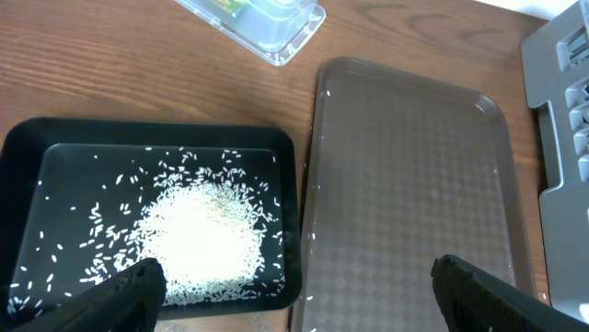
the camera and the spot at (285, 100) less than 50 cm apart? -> yes
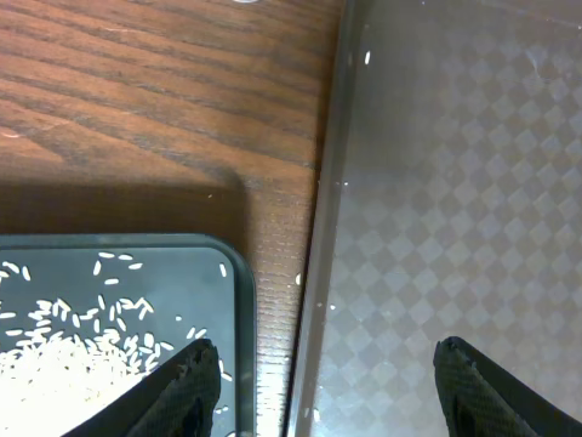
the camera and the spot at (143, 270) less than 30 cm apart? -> yes
